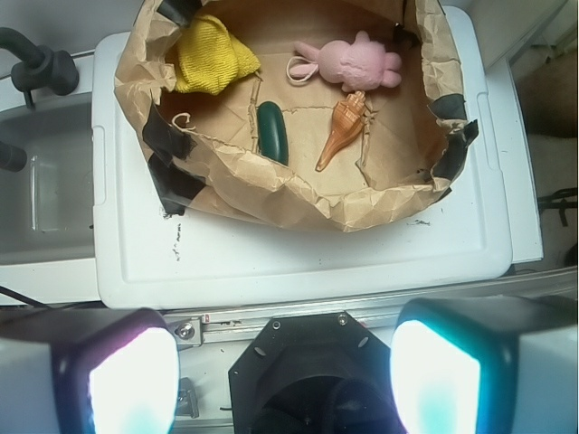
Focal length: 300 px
How far from the camera would you say the spot at pixel (400, 98) is in centimeters? Format: JSON
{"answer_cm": 29}
farther from camera: the spot at pixel (261, 318) than the spot at pixel (148, 114)? Format: JSON
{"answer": true}
Could you estimate how far the spot at pixel (377, 27) is from the camera in centimeters? Format: JSON
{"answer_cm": 30}
What's the distance to the spot at pixel (401, 112) from the camera position in centimeters? Format: JSON
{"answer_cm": 29}
Tell me how far it is between the spot at pixel (400, 98) and the spot at pixel (361, 239). [centimeters] Format: JSON
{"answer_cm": 15}
Not the pixel distance, the real one: how far is the spot at pixel (148, 114) from the spot at pixel (407, 61) in centimeters? Format: JSON
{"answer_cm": 24}
In this picture, how far from the camera is the spot at pixel (361, 239) in centimeters? Format: JSON
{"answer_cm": 31}
